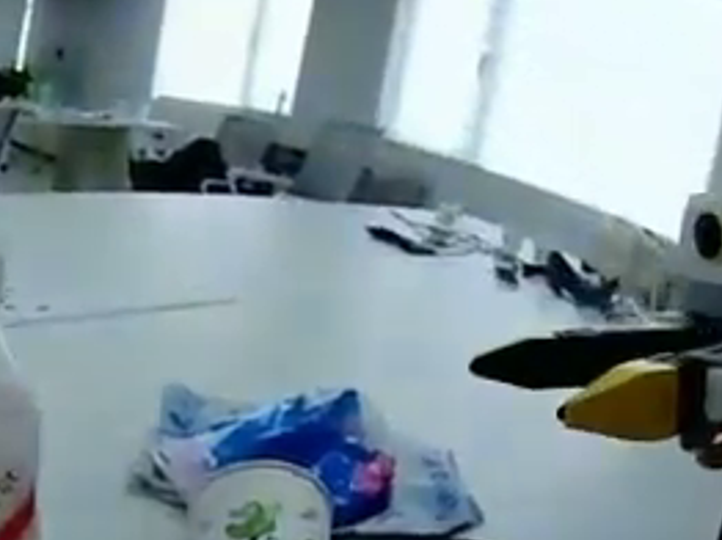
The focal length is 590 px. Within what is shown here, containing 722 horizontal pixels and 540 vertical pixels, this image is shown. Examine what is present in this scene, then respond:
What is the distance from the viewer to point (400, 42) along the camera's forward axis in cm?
299.4

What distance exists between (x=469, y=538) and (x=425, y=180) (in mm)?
2641

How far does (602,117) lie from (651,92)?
0.888 feet

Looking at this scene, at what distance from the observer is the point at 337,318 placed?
2.333 feet

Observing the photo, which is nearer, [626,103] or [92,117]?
[626,103]

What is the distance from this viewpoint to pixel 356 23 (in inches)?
122.99

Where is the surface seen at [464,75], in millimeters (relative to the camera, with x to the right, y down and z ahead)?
(551, -971, 2802)

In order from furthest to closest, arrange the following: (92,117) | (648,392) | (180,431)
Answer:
(92,117) > (180,431) > (648,392)

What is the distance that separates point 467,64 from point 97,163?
214.8 cm

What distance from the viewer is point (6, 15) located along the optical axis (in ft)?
15.09

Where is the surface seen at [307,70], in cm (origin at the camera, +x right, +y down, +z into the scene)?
(-27.4, -120.9, 338.4)

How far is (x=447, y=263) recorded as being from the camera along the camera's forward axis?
1206 mm

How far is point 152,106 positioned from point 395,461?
460.3 cm

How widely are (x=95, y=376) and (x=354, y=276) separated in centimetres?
53.3

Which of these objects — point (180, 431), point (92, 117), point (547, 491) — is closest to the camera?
point (180, 431)

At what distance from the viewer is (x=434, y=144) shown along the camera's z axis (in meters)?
2.93

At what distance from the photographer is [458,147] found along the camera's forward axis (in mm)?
2847

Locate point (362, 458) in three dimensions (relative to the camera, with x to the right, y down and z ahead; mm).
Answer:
(4, 123, 371)

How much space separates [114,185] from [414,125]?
1704mm

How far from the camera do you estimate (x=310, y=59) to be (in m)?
3.36

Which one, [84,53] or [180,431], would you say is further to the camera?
[84,53]

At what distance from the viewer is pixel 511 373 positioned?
28.5 cm

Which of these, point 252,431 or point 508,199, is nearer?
point 252,431
